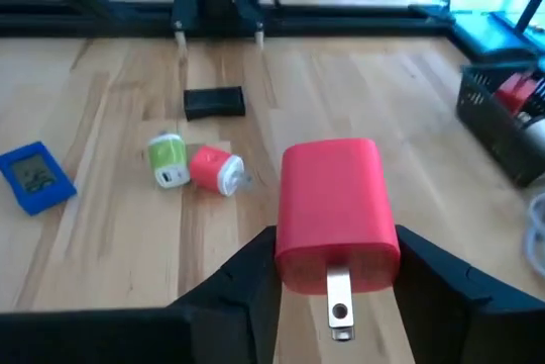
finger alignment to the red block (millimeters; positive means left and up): 4, 21
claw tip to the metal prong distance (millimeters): 34
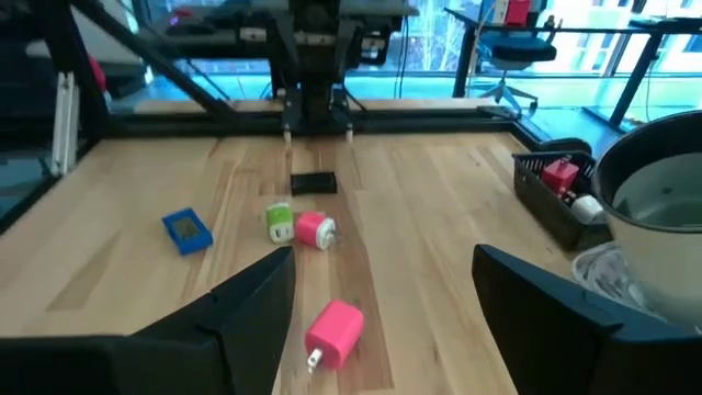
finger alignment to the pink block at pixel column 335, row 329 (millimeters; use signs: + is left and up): 29, -136
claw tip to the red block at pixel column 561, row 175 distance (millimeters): 410
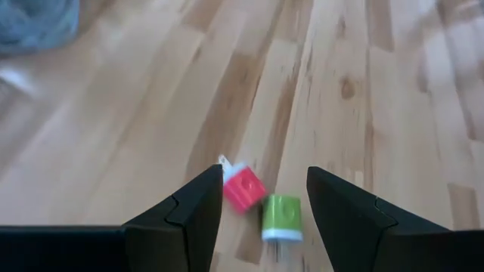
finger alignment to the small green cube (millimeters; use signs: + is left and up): -21, -74
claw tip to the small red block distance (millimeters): 101
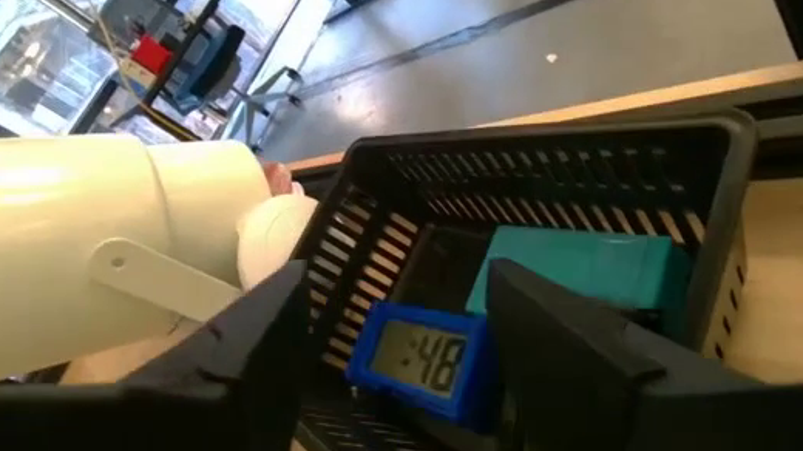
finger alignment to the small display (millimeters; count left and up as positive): -11, -58
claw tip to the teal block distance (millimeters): 68
